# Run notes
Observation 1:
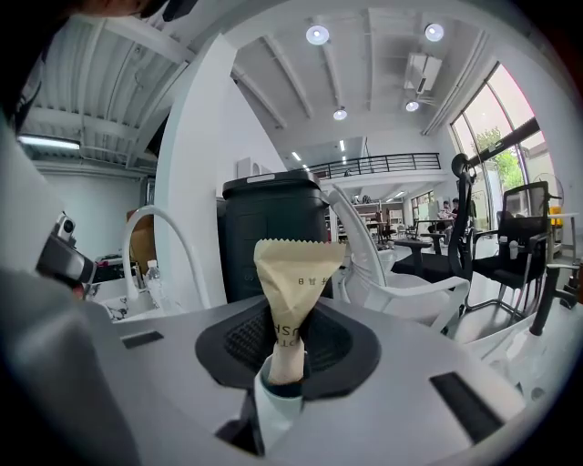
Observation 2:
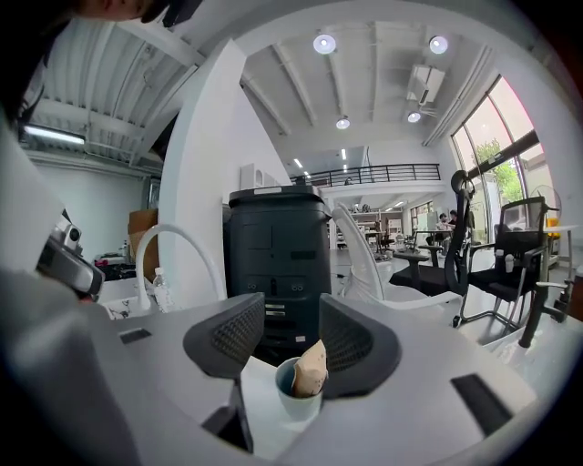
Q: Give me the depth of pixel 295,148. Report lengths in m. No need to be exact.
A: 5.5
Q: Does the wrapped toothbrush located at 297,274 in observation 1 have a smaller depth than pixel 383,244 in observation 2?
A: yes
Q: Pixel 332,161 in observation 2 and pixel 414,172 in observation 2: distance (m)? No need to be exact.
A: 3.4
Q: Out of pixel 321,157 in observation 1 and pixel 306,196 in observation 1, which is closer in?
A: pixel 306,196 in observation 1
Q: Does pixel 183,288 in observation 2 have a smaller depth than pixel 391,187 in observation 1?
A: yes
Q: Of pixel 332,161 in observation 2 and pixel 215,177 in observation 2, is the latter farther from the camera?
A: no
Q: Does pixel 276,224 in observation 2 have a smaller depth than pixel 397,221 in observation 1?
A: yes
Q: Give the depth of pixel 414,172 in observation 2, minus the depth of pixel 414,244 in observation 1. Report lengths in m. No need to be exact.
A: 3.1
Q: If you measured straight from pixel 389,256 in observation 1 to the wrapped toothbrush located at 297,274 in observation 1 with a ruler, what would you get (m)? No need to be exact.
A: 0.9
